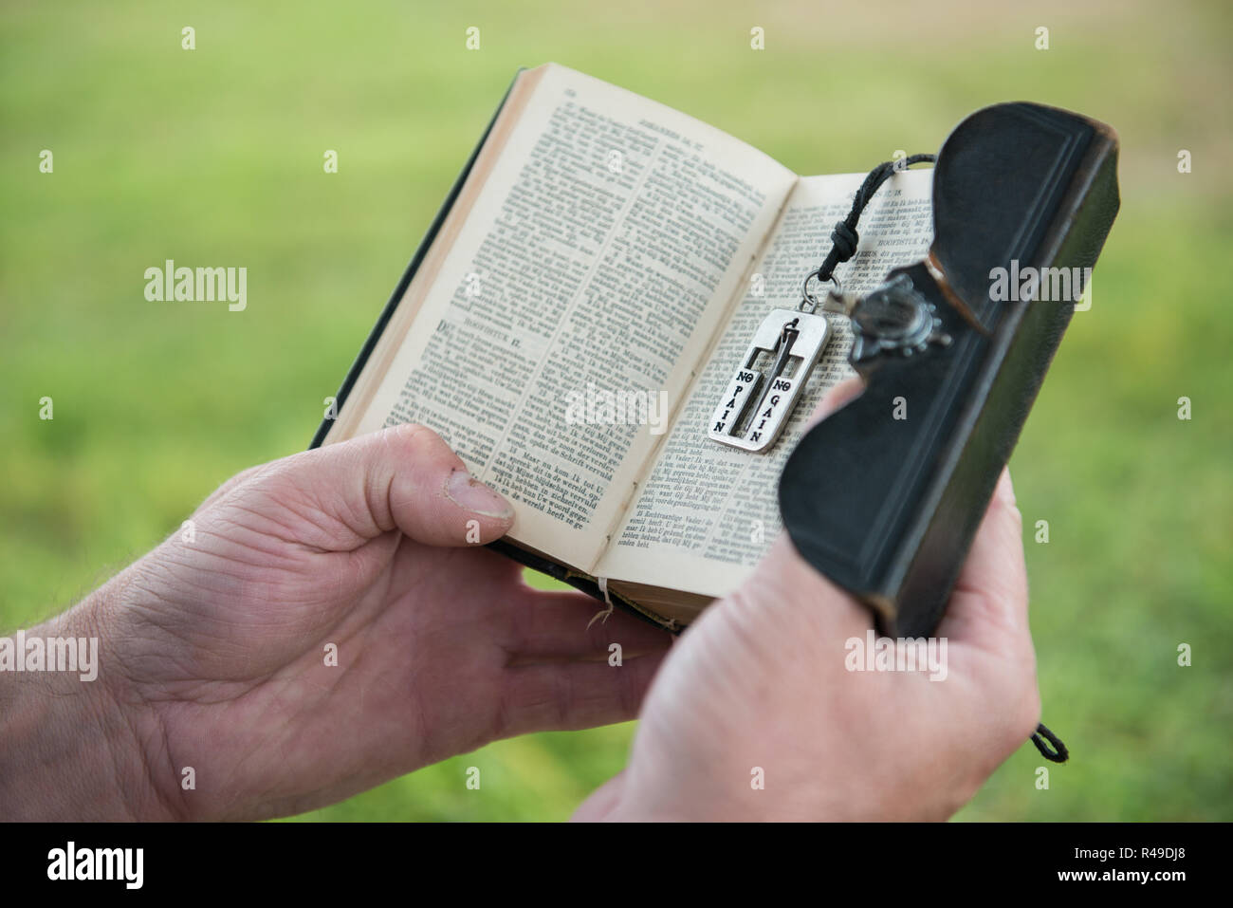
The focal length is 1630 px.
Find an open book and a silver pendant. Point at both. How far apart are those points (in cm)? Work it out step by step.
Open book: at (616, 331), depth ~ 46.6 cm
Silver pendant: at (769, 380), depth ~ 43.7 cm
Difference across the image ~ 4.4 cm
Depth difference = 46.6 - 43.7 = 2.9 cm
Straight-line distance = sqrt(difference across the image**2 + depth difference**2) = sqrt(4.4**2 + 2.9**2) = 5.3 cm
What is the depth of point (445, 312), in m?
0.478
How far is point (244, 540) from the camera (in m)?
0.458
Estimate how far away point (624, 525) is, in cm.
44.7
